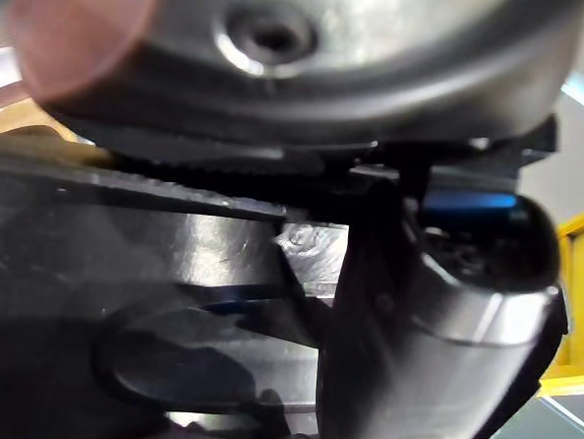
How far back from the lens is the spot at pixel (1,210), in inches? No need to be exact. 3
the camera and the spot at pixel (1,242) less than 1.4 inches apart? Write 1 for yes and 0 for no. 0
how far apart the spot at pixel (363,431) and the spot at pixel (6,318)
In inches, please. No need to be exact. 4
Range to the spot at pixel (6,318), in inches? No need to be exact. 3
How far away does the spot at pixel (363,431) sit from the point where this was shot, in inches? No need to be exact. 3
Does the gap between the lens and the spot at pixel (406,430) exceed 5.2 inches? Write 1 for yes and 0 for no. 0
